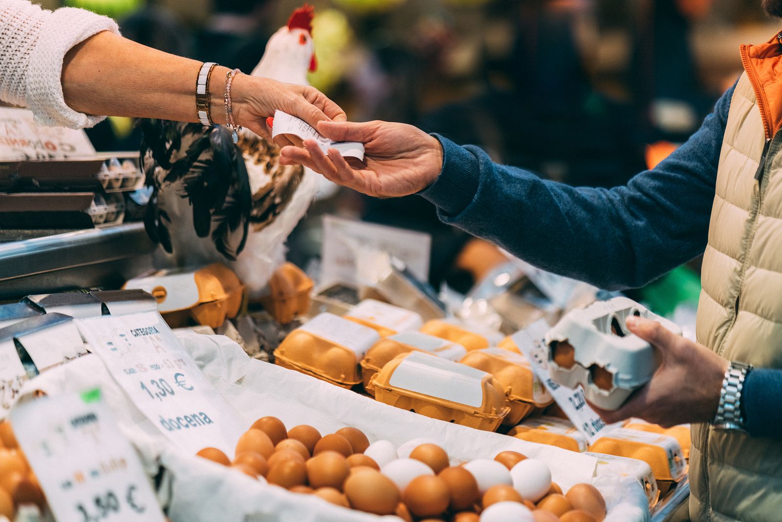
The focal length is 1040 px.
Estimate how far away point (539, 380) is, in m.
1.357
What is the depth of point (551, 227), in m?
1.340
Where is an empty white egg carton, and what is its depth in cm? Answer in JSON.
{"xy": [604, 352], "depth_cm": 102.0}
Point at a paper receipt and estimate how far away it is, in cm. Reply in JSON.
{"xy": [311, 134], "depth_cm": 126.4}
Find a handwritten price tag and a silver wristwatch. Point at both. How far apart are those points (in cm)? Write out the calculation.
Handwritten price tag: at (164, 380), depth ≈ 113.7 cm
Silver wristwatch: at (731, 399), depth ≈ 107.1 cm
Difference in the image plane ≈ 60.0 cm
Depth difference = 113.7 − 107.1 = 6.6 cm
Distance = √(difference in the image plane² + depth difference²) = √(60.0² + 6.6²) = 60.4 cm
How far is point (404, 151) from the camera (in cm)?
130.4
